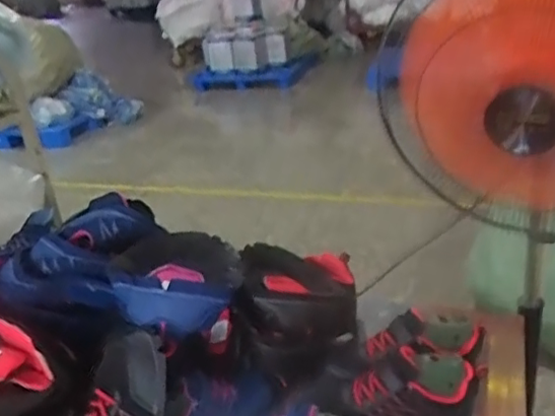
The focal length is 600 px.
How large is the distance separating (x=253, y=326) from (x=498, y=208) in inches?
19.16

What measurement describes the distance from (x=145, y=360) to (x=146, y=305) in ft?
0.243

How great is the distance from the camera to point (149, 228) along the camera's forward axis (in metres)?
0.864

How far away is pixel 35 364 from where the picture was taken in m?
0.721

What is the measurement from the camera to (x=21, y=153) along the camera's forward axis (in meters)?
1.201

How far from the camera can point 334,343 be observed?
0.783 meters

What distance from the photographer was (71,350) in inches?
31.07

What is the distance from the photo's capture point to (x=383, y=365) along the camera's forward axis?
2.260 feet

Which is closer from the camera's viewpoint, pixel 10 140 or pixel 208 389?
pixel 208 389

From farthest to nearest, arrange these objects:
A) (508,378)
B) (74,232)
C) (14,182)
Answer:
1. (14,182)
2. (74,232)
3. (508,378)

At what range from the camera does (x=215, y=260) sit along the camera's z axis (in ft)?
2.781

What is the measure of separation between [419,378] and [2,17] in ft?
3.138

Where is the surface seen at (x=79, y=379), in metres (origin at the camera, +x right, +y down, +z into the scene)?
(-0.241, 0.210, 0.731)

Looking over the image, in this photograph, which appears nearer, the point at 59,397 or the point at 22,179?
the point at 59,397

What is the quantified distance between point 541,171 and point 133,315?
0.708 meters

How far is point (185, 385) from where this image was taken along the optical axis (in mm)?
689

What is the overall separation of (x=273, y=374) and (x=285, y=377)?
1.6cm

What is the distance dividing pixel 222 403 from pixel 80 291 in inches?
10.04

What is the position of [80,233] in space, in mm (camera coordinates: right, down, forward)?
(-275, 36, 840)

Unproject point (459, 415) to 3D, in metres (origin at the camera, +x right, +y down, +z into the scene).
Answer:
(0.211, 0.241, 0.694)

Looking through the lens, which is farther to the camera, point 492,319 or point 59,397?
point 492,319

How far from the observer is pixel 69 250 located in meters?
0.795

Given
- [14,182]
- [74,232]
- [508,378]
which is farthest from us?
[14,182]
